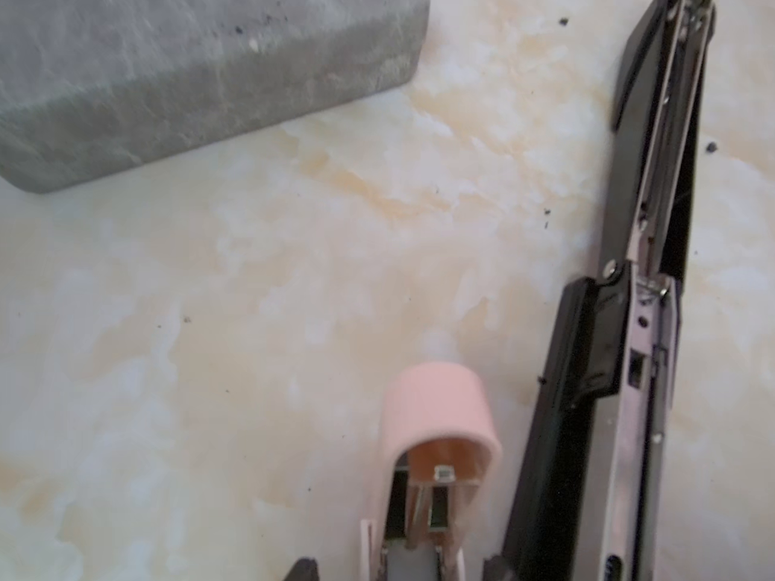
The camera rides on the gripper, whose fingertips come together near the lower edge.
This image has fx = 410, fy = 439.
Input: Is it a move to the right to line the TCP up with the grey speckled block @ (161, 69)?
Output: No
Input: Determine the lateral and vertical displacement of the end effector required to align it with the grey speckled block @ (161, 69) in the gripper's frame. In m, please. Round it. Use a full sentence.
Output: In gripper coordinates, pointing the fingers straight at the grey speckled block @ (161, 69) calls for a shift of 0.07 m to the left and 0.10 m up.
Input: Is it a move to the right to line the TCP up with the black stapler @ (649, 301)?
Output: Yes
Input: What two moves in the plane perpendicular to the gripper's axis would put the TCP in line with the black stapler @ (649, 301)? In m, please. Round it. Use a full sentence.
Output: The alignment correction needed for the black stapler @ (649, 301) in gripper coordinates is 0.08 m to the right and 0.04 m up.
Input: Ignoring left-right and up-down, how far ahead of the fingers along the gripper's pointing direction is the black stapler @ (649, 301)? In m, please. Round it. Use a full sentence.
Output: Measured along the approach axis, the fingertips are short of the black stapler @ (649, 301) by 0.06 m.
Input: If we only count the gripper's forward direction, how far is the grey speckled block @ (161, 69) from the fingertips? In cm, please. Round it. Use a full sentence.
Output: The approach-axis offset between the TCP and the grey speckled block @ (161, 69) is 9 cm.
